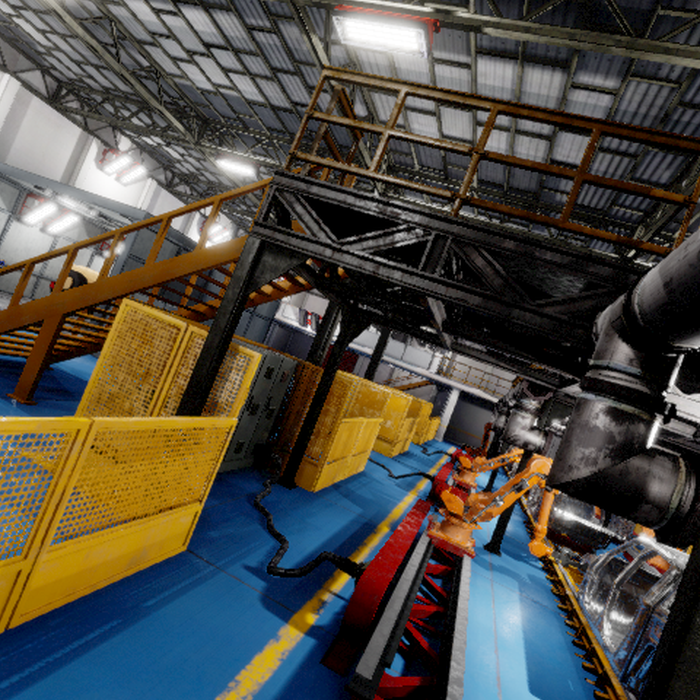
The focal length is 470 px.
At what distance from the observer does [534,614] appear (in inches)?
277

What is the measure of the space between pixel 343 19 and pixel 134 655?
29.0 ft

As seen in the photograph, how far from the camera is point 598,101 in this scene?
9.15 m

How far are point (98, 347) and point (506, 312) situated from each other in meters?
8.90

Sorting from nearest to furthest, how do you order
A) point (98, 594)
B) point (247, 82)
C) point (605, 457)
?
point (605, 457), point (98, 594), point (247, 82)

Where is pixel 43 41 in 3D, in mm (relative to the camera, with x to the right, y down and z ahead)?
(-10838, -10927, 16765)

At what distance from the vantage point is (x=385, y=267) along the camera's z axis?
4637 millimetres

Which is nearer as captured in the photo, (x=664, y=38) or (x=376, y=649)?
(x=376, y=649)

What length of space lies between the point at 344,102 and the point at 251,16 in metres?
7.33

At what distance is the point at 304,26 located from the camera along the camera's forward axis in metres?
8.65

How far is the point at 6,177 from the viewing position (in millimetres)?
16703

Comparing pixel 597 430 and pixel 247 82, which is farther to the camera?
pixel 247 82

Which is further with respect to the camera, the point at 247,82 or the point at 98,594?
the point at 247,82

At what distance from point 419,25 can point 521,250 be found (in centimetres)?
492

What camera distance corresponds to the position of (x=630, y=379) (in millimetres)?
2851

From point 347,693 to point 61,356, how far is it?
9.35 meters

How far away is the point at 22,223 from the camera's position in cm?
1856

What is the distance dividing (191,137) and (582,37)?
14.4m

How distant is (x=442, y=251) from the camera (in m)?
4.48

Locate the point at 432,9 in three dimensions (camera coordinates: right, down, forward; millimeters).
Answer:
(1307, -5364, 7312)

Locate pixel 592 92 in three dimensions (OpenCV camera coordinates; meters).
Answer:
(4.75, -5.03, 8.99)

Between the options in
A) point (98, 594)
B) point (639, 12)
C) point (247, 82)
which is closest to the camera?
point (98, 594)

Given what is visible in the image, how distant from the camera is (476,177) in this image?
45.4 feet
